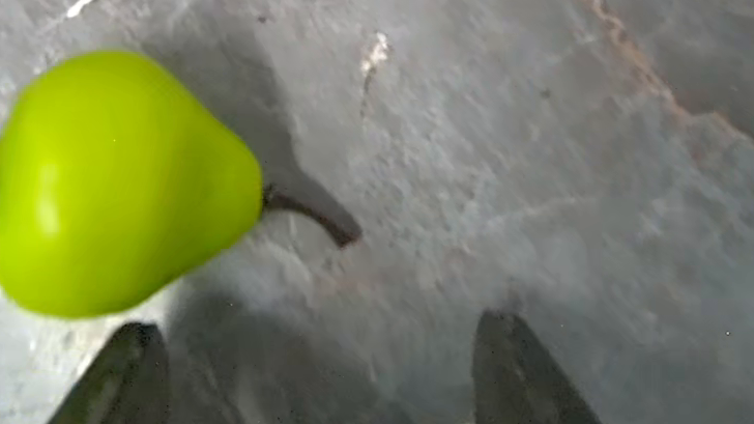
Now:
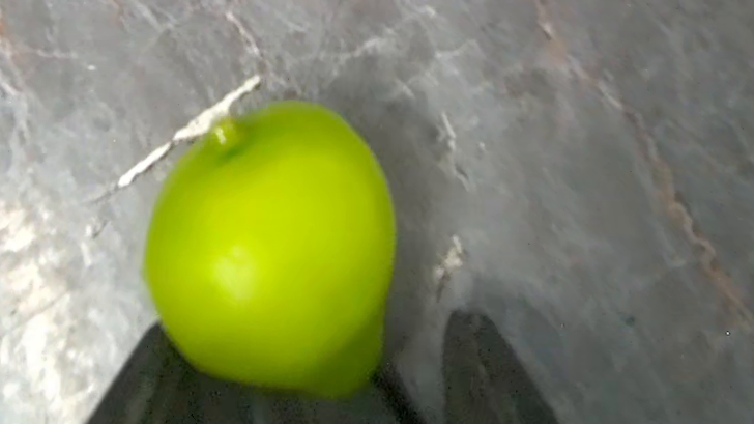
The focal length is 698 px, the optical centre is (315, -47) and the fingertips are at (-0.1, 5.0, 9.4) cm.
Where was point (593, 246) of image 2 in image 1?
[508, 31]
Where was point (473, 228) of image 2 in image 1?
[397, 25]
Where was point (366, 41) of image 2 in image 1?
out of view
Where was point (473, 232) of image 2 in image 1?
[397, 29]
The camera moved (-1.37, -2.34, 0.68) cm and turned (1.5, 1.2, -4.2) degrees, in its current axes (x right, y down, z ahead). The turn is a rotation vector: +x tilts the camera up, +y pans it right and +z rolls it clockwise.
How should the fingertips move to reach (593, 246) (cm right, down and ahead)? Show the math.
Match in image 1: (508, 31)
Lens distortion: small
With the camera's turn undone = (508, 31) rotated by (-1.5, -1.2, 4.2) degrees = (486, 62)
Disparity in y = 62 - 246 = -184 px
Pixels from centre = 62 - (-47) = 109 px
Depth = (focal length · move down - pixels from centre · move ahead) / disparity = (698 · (-2.34) - 109 · 0.68) / (-184) = (-1633.32 - 74.12) / (-184) = -1707.44 / (-184) = 9.3 cm
Right of the camera ≈ 3.7 cm
Down from the camera ≈ 3.6 cm
Offset = (right, down, depth) - fingertips = (3.7, 3.6, 9.3) - (-0.1, 5.0, 9.4) = (3.8, -1.4, -0.1) cm
Is that point where the fingertips would close? maybe
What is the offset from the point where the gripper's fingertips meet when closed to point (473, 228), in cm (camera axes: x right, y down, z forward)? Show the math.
Match in image 1: (397, 25)
Lens distortion: small
With the camera's turn undone = (397, 25) rotated by (-1.5, -1.2, 4.2) degrees = (376, 49)
Disparity in y = 49 - 228 = -179 px
Pixels from centre = 49 - (-47) = 96 px
Depth = (focal length · move down - pixels from centre · move ahead) / disparity = (698 · (-2.34) - 96 · 0.68) / (-179) = (-1633.32 - 65.28) / (-179) = -1698.6 / (-179) = 9.5 cm
Right of the camera ≈ 2.2 cm
Down from the camera ≈ 3.5 cm
Offset = (right, down, depth) - fingertips = (2.2, 3.5, 9.5) - (-0.1, 5.0, 9.4) = (2.3, -1.5, 0.1) cm
Is that point where the fingertips would close? maybe
